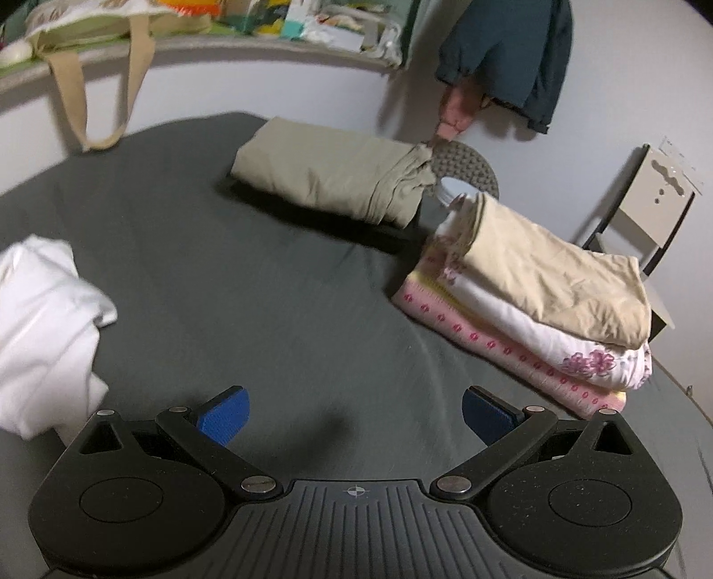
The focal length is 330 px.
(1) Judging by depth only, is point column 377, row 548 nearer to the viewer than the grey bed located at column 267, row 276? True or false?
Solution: true
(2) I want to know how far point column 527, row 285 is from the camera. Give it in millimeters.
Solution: 240 millimeters or so.
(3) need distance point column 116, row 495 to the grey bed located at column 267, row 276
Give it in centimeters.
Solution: Around 22.3 centimeters, point to point.
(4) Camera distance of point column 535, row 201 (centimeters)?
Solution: Roughly 130.2 centimeters from the viewpoint.
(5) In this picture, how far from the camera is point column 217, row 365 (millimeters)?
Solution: I'd estimate 195 millimeters.
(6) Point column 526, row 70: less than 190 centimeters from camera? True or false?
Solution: true
